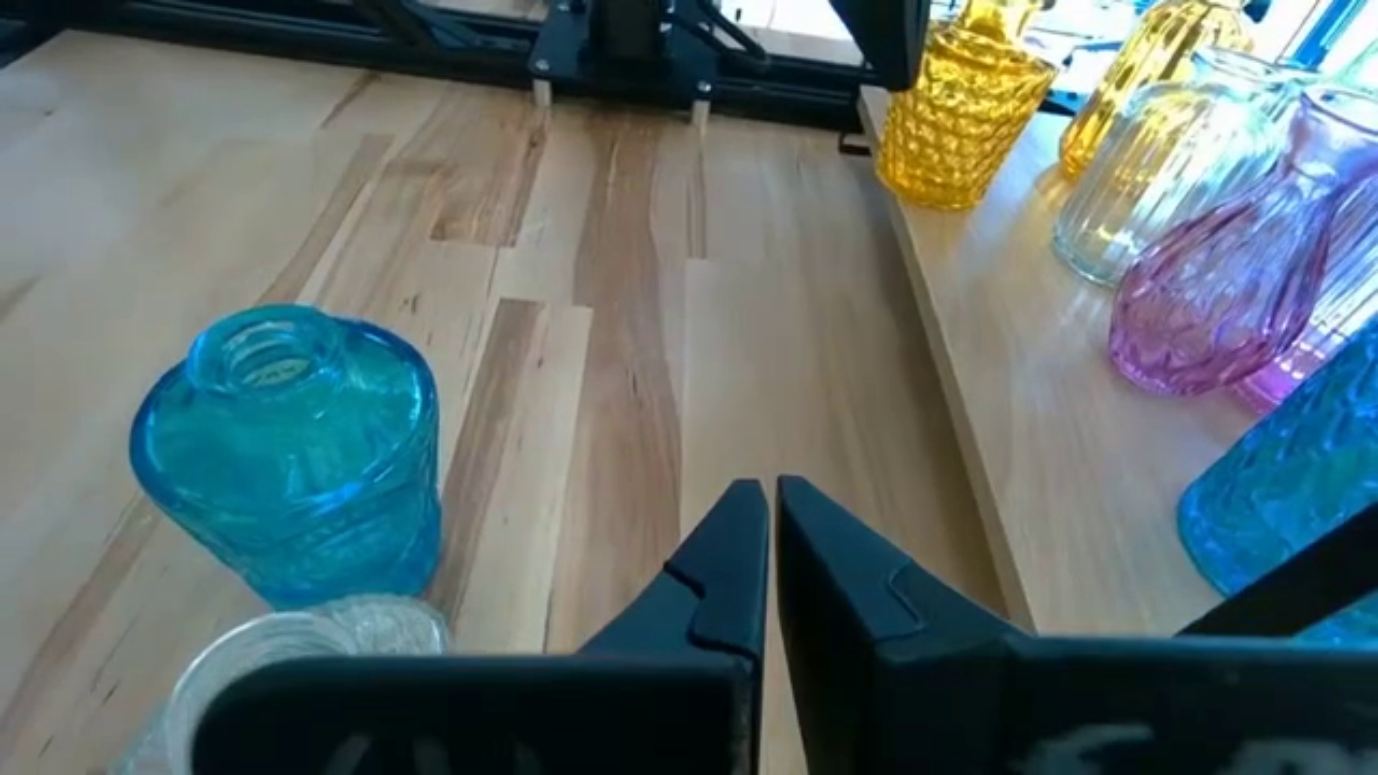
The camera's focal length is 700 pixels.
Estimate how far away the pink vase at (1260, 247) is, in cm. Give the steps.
True span ≈ 4.6 cm
Opposite edges: (1219, 206), (1315, 303)
Span in pixels = √((1315 - 1219)² + (303 - 206)²) = 136 px
Distance = focal length × true span / span in pixels = 700 × 4.6 / 136 = 23.7 cm
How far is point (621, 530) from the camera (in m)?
0.26
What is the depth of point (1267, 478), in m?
0.21
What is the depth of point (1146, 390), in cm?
28.4
